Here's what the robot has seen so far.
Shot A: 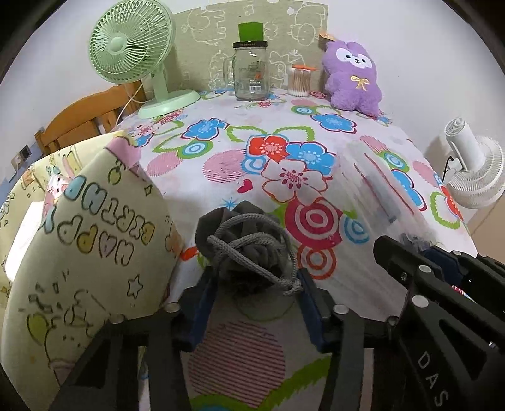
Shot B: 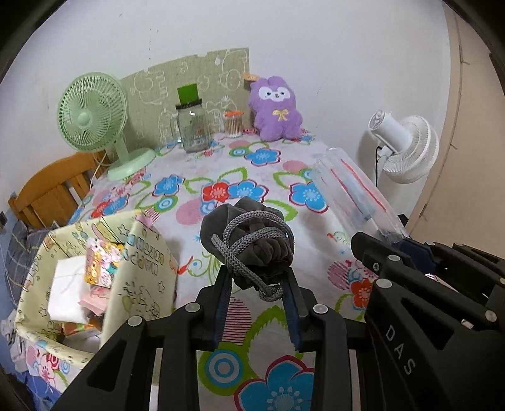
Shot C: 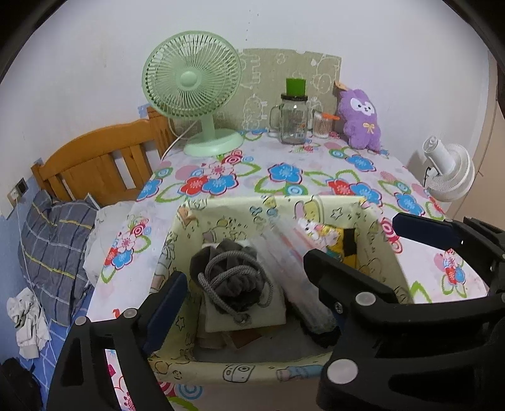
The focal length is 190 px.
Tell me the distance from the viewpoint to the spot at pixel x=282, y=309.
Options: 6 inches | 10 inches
6 inches
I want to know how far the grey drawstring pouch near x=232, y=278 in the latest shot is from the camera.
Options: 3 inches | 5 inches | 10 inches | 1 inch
5 inches
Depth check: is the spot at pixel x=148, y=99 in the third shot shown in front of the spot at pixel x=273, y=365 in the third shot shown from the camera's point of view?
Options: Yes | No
No
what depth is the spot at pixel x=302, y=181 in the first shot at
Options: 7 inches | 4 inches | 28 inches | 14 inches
7 inches
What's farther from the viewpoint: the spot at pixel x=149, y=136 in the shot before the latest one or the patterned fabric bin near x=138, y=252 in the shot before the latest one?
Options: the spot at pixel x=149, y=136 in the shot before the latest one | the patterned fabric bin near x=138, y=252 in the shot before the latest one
the spot at pixel x=149, y=136 in the shot before the latest one
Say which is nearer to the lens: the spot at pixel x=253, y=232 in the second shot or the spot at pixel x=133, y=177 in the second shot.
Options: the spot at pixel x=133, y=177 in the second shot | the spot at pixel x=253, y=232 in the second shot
the spot at pixel x=253, y=232 in the second shot
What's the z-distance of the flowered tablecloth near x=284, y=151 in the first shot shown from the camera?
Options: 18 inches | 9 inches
9 inches
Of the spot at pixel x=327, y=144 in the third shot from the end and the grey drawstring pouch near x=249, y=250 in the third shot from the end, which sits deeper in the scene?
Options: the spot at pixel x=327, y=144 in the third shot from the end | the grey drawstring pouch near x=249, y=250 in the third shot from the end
the spot at pixel x=327, y=144 in the third shot from the end
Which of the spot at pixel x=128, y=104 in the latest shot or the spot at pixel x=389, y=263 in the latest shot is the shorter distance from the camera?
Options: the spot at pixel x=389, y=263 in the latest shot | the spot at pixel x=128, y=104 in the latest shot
the spot at pixel x=389, y=263 in the latest shot
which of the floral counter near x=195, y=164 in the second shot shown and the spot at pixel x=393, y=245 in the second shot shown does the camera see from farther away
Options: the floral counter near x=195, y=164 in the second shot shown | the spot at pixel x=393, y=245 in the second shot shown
the floral counter near x=195, y=164 in the second shot shown
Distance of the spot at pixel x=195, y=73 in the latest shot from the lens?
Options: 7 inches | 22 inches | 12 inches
12 inches
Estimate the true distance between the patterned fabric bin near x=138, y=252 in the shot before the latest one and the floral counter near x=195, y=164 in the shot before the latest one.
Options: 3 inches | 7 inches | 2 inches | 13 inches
13 inches
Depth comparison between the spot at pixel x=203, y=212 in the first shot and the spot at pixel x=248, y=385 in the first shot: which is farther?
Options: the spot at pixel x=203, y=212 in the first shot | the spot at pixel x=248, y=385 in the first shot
the spot at pixel x=203, y=212 in the first shot
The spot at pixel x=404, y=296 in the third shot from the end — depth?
4 inches
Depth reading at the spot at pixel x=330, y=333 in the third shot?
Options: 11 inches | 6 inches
6 inches
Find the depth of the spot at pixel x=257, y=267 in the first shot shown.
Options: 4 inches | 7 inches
4 inches
